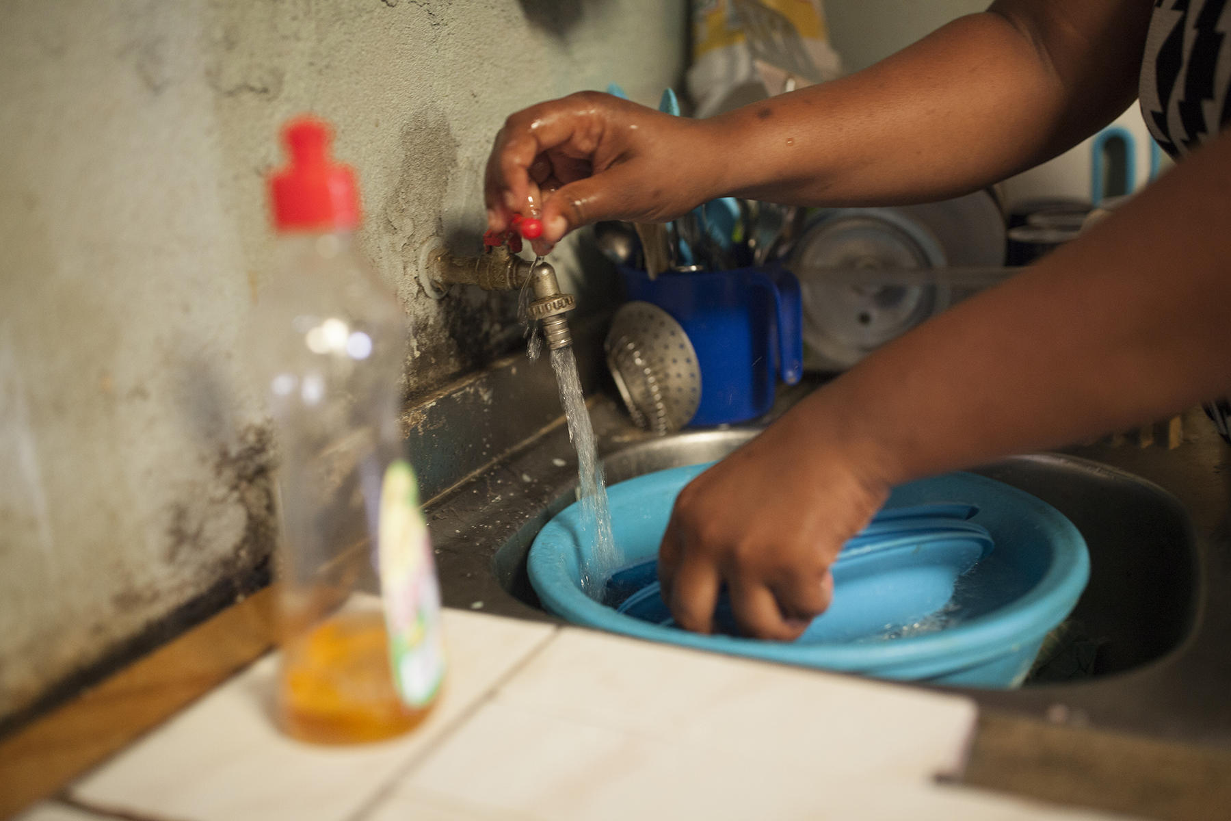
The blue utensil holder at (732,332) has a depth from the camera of 906 mm.
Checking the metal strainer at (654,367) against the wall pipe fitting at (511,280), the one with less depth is the wall pipe fitting.
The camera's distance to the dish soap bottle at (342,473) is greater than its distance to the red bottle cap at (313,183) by 75 mm.
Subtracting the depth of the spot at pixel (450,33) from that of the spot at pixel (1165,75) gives -107 mm.
